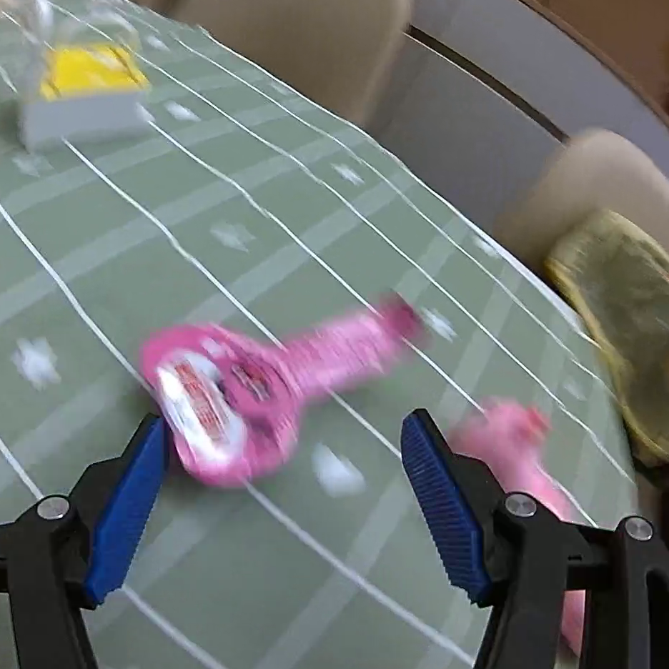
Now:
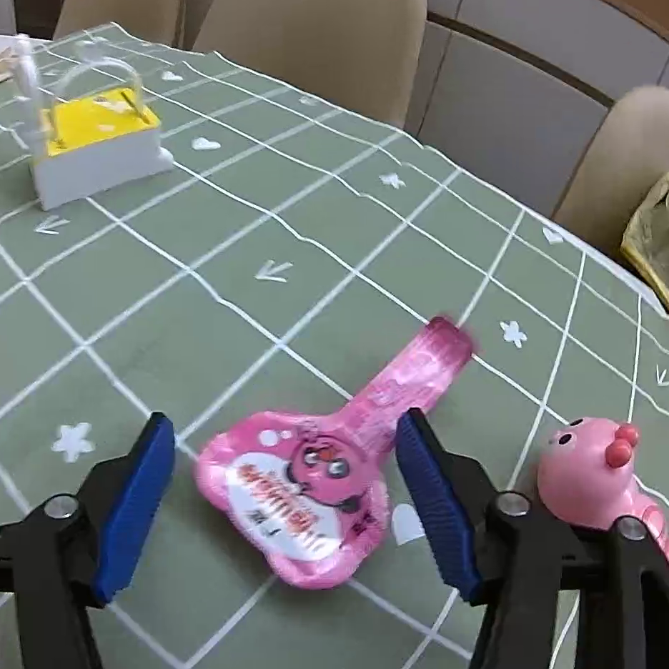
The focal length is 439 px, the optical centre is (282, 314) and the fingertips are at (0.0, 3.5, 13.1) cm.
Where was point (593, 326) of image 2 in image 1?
[515, 333]
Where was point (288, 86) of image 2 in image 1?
[265, 72]
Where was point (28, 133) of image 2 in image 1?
[24, 74]
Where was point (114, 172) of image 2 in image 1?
[95, 125]
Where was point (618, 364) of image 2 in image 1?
[534, 369]
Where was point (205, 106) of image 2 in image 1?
[186, 77]
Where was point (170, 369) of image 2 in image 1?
[134, 312]
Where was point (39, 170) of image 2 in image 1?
[27, 112]
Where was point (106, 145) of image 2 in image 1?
[96, 99]
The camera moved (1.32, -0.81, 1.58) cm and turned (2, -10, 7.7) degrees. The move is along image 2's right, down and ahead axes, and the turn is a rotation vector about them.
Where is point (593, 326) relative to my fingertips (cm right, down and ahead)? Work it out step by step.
Match in image 1: (515, 333)
Lens distortion: too large to triangulate
Depth ≈ 18.6 cm
Right of the camera ≈ 16.1 cm
Down from the camera ≈ 0.7 cm
From the fingertips = (right, down, depth) − fingertips = (16.1, 0.7, 18.6) − (0.0, 3.5, 13.1) = (16.1, -2.8, 5.5) cm
Is that point where the fingertips would close? no
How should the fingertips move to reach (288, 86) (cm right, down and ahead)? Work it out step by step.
Match in image 1: (265, 72)
Lens distortion: too large to triangulate
Depth ≈ 30.0 cm
Right of the camera ≈ 0.4 cm
Down from the camera ≈ -17.2 cm
From the fingertips = (right, down, depth) − fingertips = (0.4, -17.2, 30.0) − (0.0, 3.5, 13.1) = (0.4, -20.7, 16.9) cm
Is that point where the fingertips would close? no
